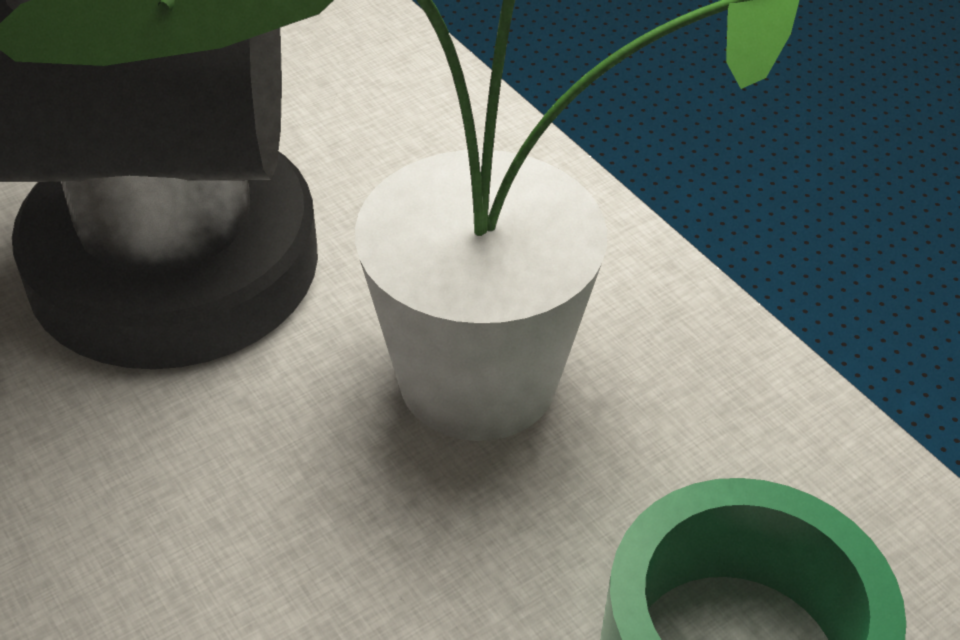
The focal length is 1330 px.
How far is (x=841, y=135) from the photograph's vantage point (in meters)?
1.851

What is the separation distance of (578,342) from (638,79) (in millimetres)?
1398

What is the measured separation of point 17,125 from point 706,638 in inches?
12.64

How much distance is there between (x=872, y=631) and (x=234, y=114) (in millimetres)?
292

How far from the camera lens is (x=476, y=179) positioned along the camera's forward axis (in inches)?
19.24

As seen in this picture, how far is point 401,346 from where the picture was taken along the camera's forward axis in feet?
1.701

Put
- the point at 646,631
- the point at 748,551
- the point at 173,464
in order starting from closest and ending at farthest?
the point at 646,631 < the point at 748,551 < the point at 173,464

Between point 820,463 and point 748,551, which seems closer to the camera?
point 748,551

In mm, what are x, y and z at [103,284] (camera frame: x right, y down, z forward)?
(-161, -15, 567)

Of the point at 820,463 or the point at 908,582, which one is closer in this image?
the point at 908,582

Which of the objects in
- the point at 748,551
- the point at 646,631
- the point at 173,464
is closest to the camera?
the point at 646,631

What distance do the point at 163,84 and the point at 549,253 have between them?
0.515ft

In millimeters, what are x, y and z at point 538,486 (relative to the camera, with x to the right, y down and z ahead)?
(24, 68, 541)

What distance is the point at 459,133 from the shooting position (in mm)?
695

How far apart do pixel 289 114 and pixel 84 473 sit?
0.243 metres

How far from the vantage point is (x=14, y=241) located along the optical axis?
1.928ft

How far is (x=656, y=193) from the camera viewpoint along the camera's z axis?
1.762 meters

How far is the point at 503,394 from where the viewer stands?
52.7cm

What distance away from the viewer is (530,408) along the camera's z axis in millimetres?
547

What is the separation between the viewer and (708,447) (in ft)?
1.823

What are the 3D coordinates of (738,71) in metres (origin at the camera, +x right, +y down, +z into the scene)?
(0.092, -0.088, 0.471)

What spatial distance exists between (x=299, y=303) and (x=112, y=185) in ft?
0.344
